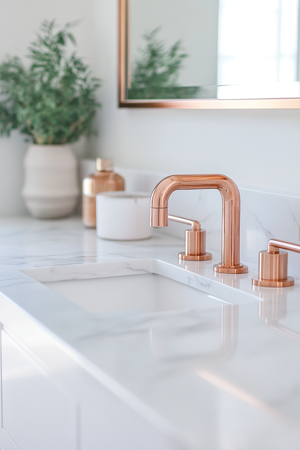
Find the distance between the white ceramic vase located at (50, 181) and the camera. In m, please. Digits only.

2.36

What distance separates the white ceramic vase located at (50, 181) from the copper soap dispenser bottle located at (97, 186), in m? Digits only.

0.24

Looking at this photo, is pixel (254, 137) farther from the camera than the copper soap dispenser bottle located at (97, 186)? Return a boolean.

False

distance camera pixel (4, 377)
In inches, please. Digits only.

65

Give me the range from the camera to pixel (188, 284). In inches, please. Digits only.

69

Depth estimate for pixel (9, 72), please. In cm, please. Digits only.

233

